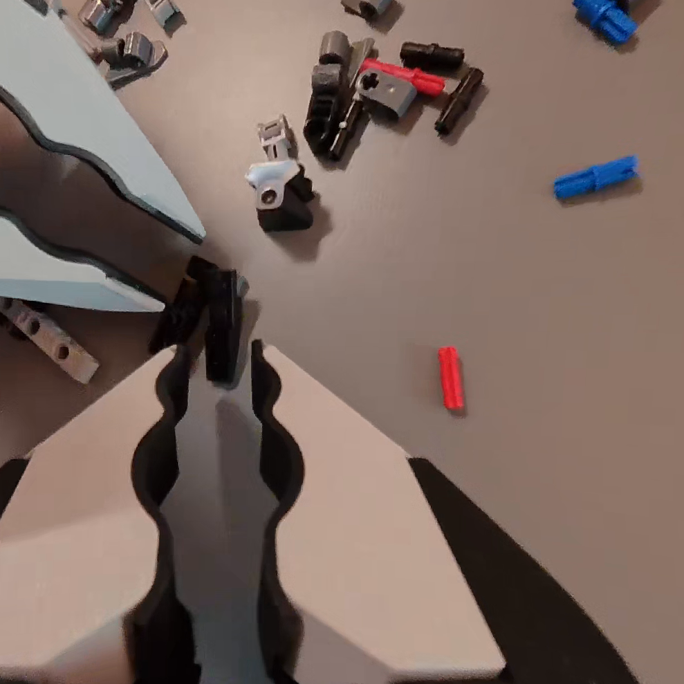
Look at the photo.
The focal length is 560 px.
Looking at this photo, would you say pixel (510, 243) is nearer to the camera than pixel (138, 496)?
No.
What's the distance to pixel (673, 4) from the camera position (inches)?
Roughly 6.3 inches.
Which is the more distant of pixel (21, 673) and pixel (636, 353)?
Pixel (636, 353).
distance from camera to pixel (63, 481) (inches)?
Roughly 3.1 inches.
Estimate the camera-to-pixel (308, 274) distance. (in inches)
Roughly 6.5 inches.
